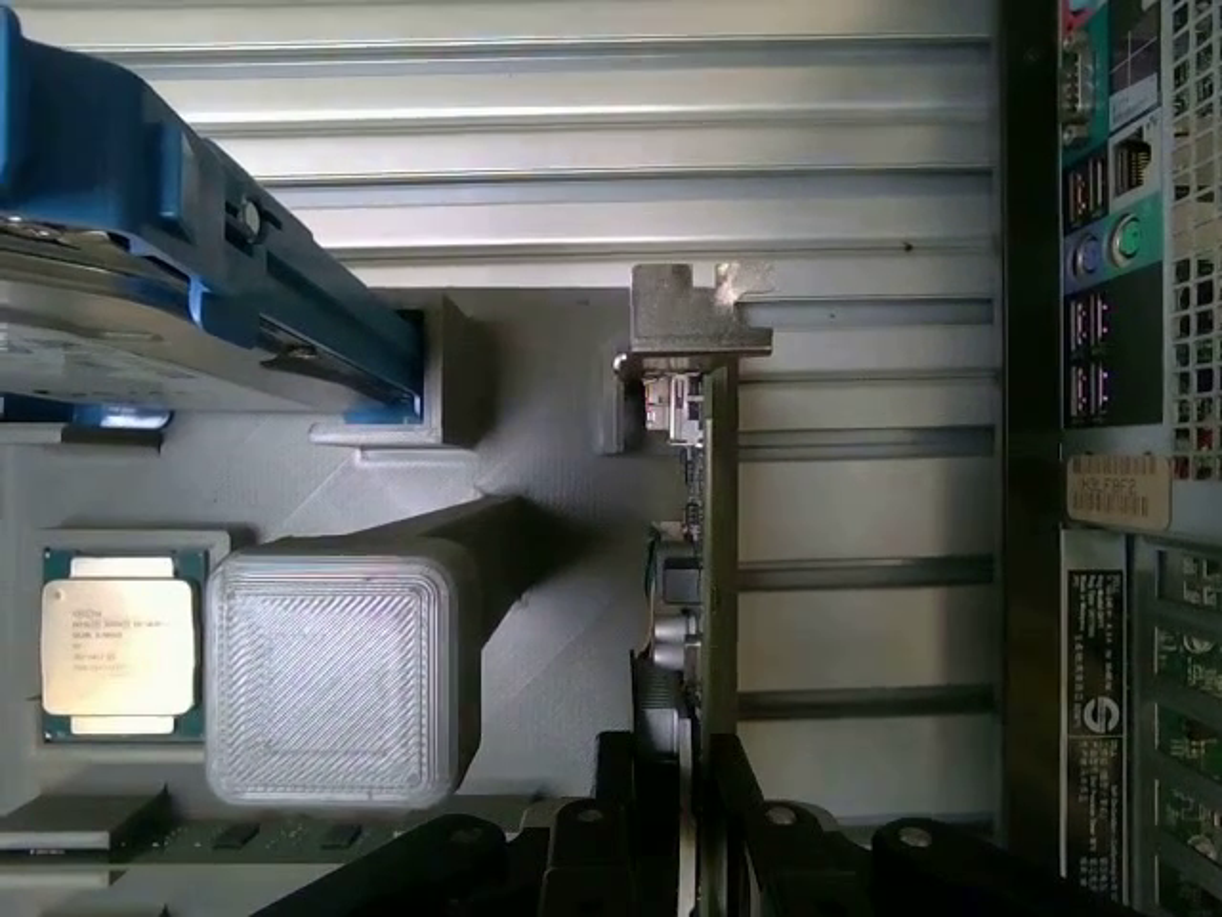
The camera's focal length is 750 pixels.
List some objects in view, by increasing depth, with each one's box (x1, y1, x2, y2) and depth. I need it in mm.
blue hard drive caddy: [0, 10, 424, 426]; 88 mm
CPU processor: [40, 531, 227, 743]; 205 mm

